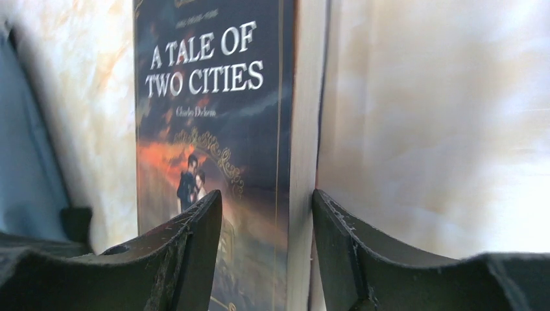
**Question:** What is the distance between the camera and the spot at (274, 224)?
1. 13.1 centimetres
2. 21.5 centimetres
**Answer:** 1. 13.1 centimetres

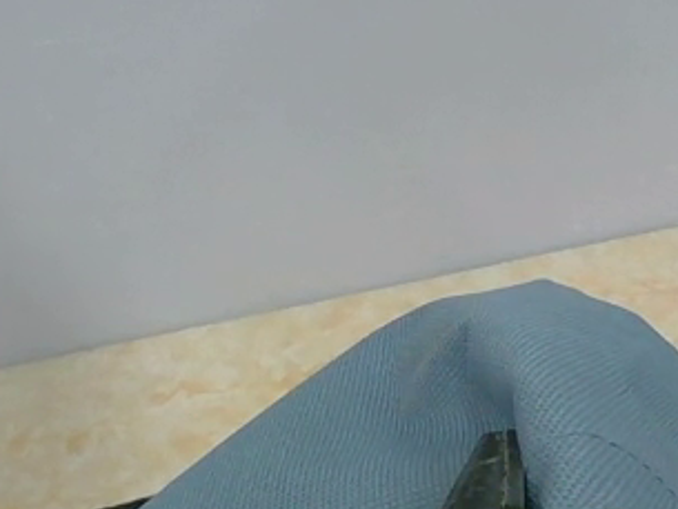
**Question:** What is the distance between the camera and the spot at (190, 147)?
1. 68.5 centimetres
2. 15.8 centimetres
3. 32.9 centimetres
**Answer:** 1. 68.5 centimetres

